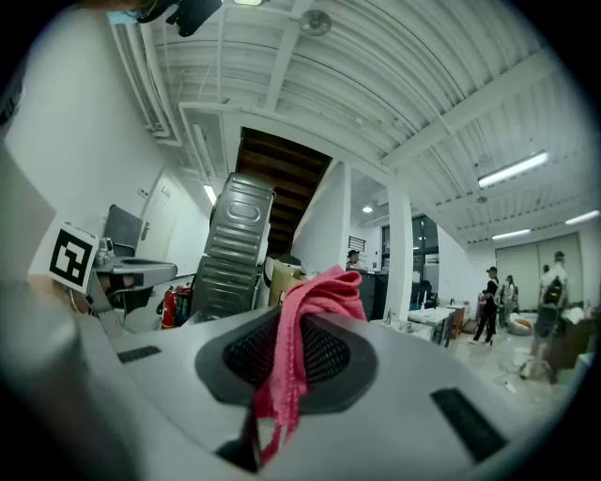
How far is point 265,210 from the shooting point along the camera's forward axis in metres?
1.31

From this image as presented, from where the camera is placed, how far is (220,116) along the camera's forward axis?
119.1 cm

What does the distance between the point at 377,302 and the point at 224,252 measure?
77.35 inches

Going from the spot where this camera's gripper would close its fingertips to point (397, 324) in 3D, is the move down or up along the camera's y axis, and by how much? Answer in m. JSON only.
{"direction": "down", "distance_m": 0.849}

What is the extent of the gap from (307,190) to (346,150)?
87.8 cm

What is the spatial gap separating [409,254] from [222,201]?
2225mm

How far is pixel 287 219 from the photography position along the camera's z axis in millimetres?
2516

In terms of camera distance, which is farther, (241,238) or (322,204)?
(322,204)

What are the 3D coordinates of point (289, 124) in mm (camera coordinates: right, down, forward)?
(-33, -1239, 1277)

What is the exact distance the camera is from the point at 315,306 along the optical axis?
98 mm

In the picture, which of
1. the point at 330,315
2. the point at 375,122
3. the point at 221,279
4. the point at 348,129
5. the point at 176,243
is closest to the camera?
the point at 330,315

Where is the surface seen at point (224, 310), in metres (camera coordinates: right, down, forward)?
(-0.579, 0.604, 1.073)

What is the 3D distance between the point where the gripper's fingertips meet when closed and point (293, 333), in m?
0.02

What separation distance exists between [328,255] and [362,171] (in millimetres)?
1272

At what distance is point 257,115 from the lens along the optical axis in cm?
119.8

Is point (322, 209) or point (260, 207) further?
point (322, 209)

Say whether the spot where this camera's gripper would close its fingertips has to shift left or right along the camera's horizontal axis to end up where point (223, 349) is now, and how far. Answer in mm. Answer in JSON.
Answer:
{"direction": "left", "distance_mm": 22}

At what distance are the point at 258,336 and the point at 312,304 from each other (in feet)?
0.14

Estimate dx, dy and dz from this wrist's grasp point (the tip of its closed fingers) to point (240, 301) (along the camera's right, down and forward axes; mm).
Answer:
(-439, 474, 1020)

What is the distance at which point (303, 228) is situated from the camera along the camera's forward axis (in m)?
2.73

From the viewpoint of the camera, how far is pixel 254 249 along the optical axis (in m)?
1.23

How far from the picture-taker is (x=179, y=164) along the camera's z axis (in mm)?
2099

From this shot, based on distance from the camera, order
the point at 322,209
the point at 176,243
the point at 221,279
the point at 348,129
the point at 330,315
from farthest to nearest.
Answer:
the point at 176,243 → the point at 322,209 → the point at 348,129 → the point at 221,279 → the point at 330,315

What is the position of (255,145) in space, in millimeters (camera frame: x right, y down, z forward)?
(-489, -1259, 1650)

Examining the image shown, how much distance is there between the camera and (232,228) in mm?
1192

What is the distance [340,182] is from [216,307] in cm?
196.7

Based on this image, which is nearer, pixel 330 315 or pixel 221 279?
pixel 330 315
